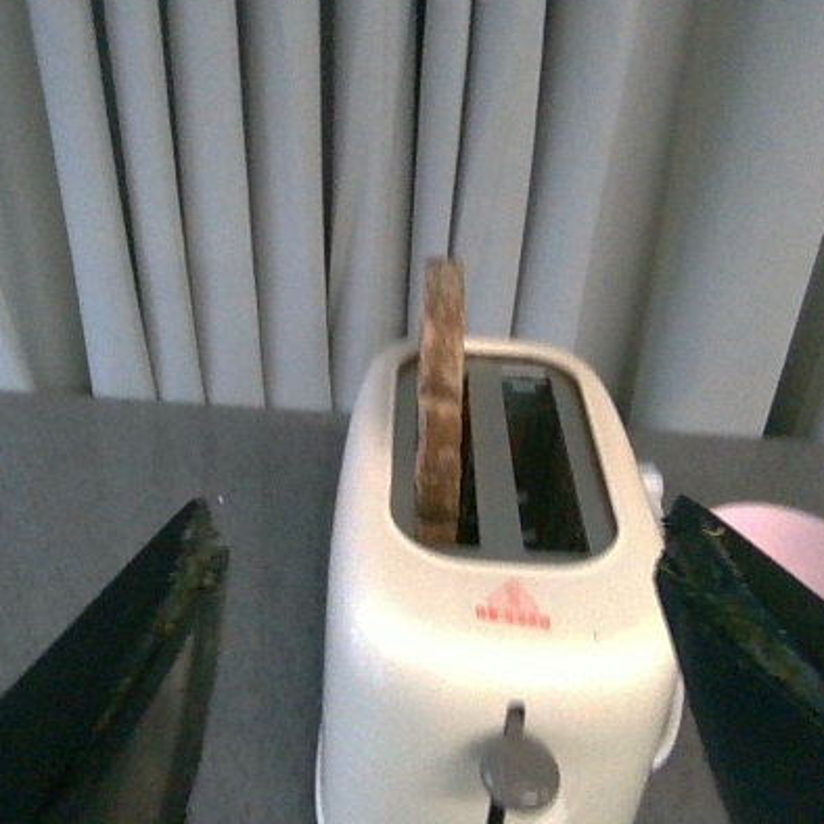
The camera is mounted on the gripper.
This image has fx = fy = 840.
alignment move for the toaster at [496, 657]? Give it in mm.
That's 38 mm to the right and 154 mm down.

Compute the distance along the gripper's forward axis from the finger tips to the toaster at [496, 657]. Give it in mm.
102 mm from the fingertips.

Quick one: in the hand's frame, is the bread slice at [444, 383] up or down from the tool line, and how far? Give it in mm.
For the arm to point straight at the bread slice at [444, 383], its up/down shift in the tool frame is 106 mm down.

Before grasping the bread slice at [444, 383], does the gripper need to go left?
nope

